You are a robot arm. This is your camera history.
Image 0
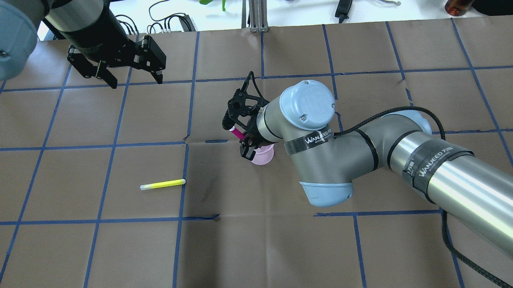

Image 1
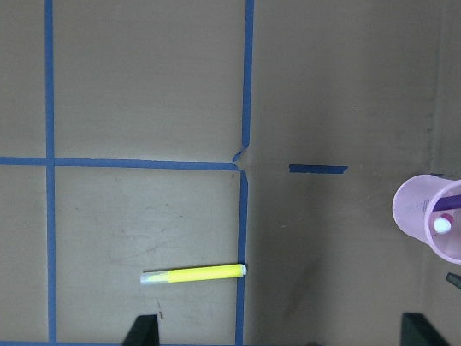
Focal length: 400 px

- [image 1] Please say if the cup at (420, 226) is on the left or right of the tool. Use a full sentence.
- The cup at (420, 226) lies to the gripper's right.
